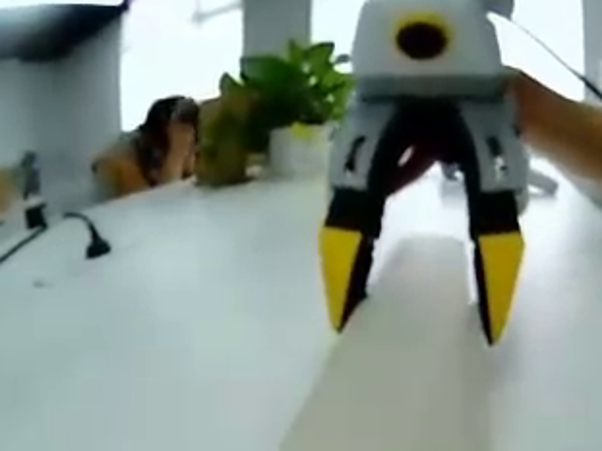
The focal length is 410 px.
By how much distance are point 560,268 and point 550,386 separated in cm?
18.2

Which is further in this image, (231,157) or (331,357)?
(231,157)

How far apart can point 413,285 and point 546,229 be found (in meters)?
0.33

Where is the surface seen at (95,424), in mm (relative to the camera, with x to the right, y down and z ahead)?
(-102, 85, 157)

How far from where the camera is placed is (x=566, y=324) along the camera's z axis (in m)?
0.20

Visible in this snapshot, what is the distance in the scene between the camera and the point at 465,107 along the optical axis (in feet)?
0.65

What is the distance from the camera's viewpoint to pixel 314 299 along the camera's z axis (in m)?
0.27

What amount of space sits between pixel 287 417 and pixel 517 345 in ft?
0.41

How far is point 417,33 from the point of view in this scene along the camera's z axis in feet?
0.57

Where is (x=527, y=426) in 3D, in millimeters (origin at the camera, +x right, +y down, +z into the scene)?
(86, 76, 124)

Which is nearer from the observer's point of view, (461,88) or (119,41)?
(461,88)

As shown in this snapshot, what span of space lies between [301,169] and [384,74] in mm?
778

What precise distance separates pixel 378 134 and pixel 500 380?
137 mm

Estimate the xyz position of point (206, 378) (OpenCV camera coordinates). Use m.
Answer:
(-0.050, 0.073, 0.189)

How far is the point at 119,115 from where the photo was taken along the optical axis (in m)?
4.01

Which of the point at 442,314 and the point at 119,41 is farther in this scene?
the point at 119,41

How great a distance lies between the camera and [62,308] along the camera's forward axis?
1.022 feet

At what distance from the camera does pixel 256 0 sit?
2.95 metres

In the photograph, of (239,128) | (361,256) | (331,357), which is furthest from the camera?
(239,128)

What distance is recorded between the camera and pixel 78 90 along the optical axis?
432.5 cm

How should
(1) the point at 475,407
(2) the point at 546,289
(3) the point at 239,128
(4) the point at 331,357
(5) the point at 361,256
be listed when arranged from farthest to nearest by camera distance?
(3) the point at 239,128
(2) the point at 546,289
(5) the point at 361,256
(4) the point at 331,357
(1) the point at 475,407

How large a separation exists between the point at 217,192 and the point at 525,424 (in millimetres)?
859

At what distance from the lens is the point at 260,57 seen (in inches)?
38.96
